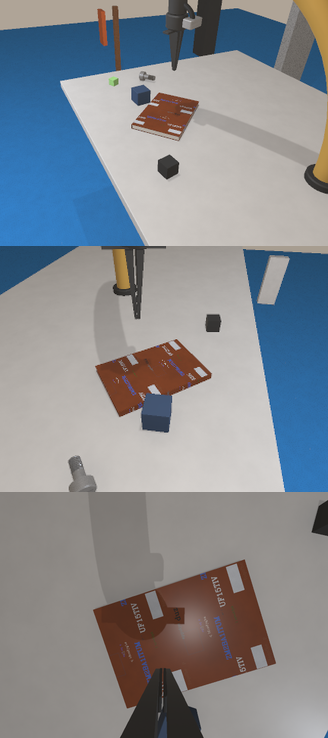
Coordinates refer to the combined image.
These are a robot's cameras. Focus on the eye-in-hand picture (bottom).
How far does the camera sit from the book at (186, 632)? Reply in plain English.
11.2 inches from the camera.
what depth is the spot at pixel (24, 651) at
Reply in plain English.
That's 12.2 inches.
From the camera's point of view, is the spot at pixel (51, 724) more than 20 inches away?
no
